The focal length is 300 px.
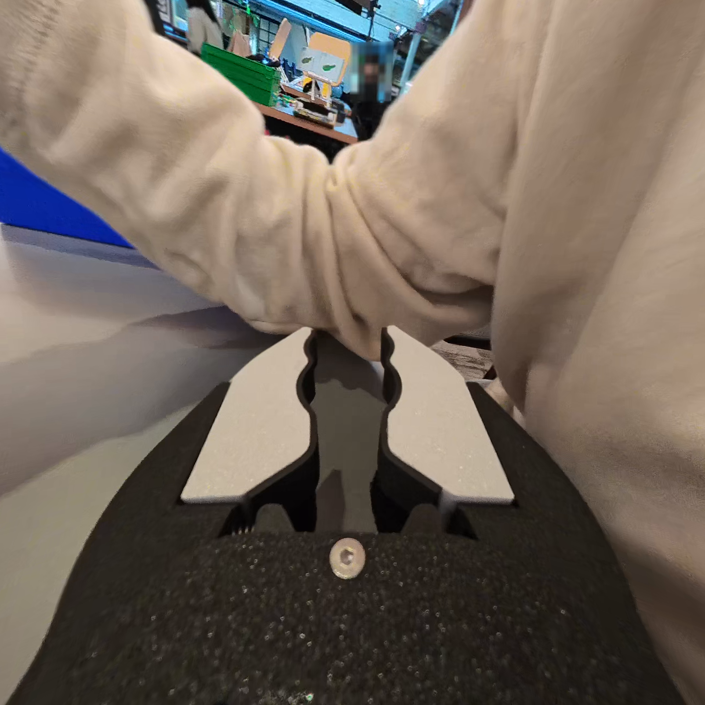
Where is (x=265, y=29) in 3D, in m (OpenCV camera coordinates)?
(-1.203, -4.474, 4.097)

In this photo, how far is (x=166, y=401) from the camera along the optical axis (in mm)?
196

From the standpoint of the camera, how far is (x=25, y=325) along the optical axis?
20.9 centimetres

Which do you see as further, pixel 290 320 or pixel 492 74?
pixel 290 320

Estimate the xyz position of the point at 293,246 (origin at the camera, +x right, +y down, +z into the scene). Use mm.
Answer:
(-42, -75, 211)

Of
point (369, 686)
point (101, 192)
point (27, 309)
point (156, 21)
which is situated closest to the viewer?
point (369, 686)

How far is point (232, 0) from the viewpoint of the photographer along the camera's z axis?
12.871 ft

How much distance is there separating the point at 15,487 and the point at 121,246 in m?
0.259

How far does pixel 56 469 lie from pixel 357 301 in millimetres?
202

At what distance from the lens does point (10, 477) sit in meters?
0.144

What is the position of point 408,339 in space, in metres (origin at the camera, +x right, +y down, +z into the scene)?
(0.022, -0.005, 0.116)

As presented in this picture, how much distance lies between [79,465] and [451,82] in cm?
28.8

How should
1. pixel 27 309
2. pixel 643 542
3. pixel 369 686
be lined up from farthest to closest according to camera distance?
pixel 27 309 > pixel 643 542 > pixel 369 686

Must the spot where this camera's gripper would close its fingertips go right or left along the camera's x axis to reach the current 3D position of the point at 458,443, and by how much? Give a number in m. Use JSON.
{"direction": "right", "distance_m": 0.028}

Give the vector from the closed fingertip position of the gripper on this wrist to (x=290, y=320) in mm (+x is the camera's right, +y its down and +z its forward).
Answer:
(-50, -16, 99)

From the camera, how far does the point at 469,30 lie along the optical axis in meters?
0.158

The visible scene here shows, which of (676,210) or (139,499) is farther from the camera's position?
(676,210)

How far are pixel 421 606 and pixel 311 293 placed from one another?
0.206m

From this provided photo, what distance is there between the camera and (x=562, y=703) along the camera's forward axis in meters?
0.036

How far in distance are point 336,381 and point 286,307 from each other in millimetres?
74

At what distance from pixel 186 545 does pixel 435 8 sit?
7.312 metres

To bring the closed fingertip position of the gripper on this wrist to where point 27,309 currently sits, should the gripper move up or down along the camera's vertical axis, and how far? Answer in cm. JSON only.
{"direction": "up", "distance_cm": 2.2}

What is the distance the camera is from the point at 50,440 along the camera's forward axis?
161mm

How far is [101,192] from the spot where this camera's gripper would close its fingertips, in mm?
164

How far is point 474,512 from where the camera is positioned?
0.059 m

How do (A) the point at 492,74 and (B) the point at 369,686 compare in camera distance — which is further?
(A) the point at 492,74

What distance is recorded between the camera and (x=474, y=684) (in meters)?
0.037
